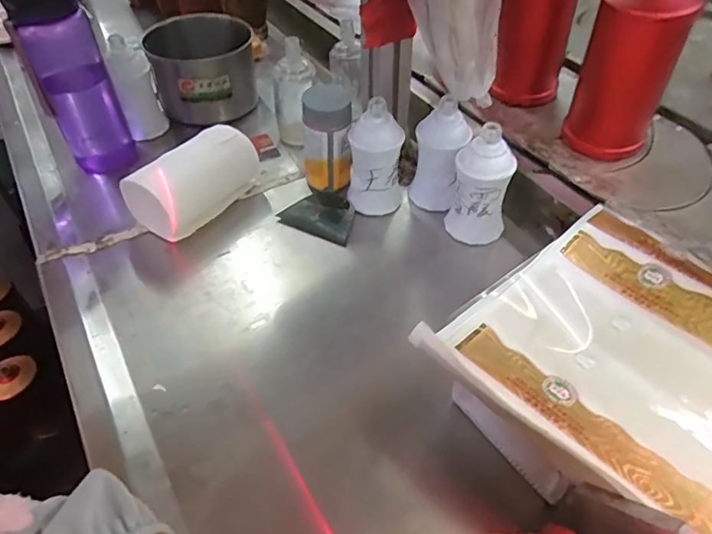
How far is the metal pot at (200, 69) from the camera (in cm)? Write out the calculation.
Edge pixels: (145, 55), (252, 55)
Physical size ≈ 14.3 cm
Size in the image = 252 - 145 = 107 px
Focal length ≈ 520 px
Depth = focal length × physical size / size in the image = 520 × 14.3 / 107 = 69.5 cm
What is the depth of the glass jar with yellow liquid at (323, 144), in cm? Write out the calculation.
Edge pixels: (325, 83), (329, 192)
Physical size ≈ 11.9 cm
Size in the image = √((329 - 325)² + (192 - 83)²) = 109 px
Depth = focal length × physical size / size in the image = 520 × 11.9 / 109 = 56.8 cm
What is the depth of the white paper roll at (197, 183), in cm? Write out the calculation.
Edge pixels: (135, 219), (254, 147)
Physical size ≈ 14.9 cm
Size in the image = √((254 - 135)² + (219 - 147)²) = 139 px
Depth = focal length × physical size / size in the image = 520 × 14.9 / 139 = 55.7 cm
